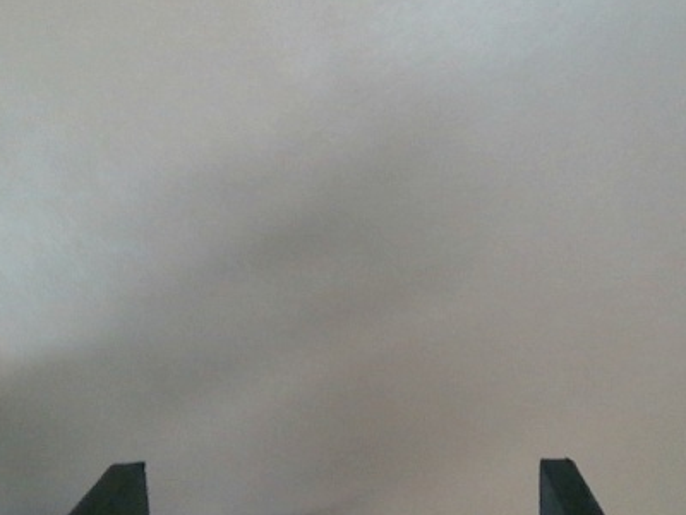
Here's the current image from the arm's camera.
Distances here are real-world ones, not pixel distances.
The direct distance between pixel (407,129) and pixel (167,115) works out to 19 cm.
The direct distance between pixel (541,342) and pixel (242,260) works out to 25 cm.
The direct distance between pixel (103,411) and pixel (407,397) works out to 27 cm.
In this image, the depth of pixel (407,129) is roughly 50 cm.
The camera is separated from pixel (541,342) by 54 cm.
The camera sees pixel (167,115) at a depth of 52 cm.
